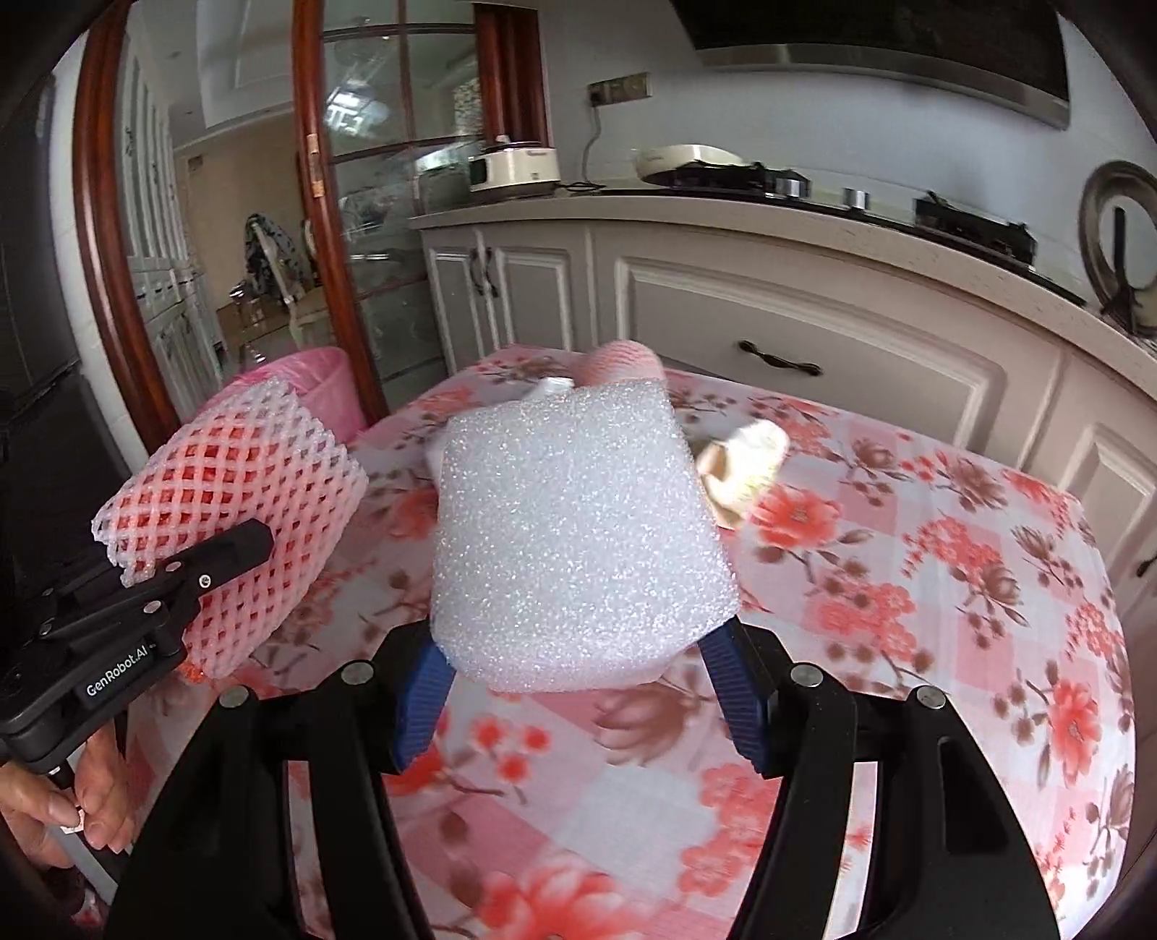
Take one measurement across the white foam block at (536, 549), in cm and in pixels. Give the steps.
Actual size: about 6.0 cm
Endpoints: (434, 569), (710, 516)
Size in pixels = sqrt((710 - 434)^2 + (569 - 516)^2) = 281 px
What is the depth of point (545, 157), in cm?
110.2
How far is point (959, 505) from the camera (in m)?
0.29
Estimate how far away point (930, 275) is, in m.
0.32
